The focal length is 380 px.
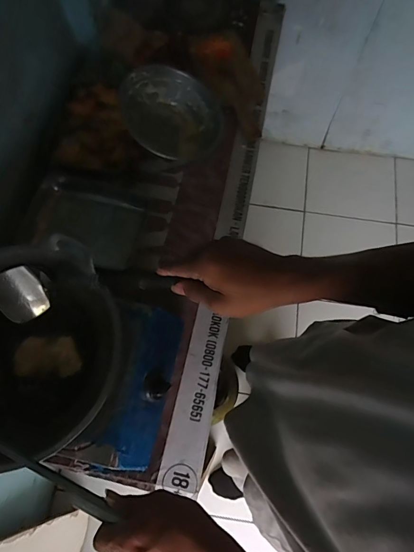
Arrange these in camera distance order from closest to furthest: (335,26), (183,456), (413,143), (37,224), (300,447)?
1. (300,447)
2. (183,456)
3. (37,224)
4. (335,26)
5. (413,143)

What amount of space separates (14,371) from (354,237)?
1412 millimetres

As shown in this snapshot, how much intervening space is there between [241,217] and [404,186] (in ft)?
3.633

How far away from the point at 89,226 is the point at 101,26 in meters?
0.612

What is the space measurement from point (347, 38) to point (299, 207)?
65.6 cm

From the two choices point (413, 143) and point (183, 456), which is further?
point (413, 143)

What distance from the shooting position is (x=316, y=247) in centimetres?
166.6

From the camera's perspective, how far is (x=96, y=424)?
61.9cm

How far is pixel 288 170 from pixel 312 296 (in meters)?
1.467

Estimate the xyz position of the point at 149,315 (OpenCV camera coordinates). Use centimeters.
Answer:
(-10.5, 7.3, 69.4)

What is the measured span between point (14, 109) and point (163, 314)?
640 mm

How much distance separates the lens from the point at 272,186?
1724mm

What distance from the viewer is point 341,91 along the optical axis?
1.487 m

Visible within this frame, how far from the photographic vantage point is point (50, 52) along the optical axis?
0.967 m

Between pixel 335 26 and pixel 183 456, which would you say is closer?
pixel 183 456

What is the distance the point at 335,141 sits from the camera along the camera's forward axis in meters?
1.692

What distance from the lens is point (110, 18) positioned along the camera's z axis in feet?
3.453

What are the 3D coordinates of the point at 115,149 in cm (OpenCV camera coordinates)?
(-22.1, -30.5, 91.1)

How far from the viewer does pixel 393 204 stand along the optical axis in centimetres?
161.4

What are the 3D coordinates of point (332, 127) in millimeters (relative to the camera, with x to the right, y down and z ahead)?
(543, -644, 1639)

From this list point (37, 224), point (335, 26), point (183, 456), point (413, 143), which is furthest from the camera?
point (413, 143)

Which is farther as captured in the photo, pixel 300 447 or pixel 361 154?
pixel 361 154

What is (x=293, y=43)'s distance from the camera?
135.7 centimetres
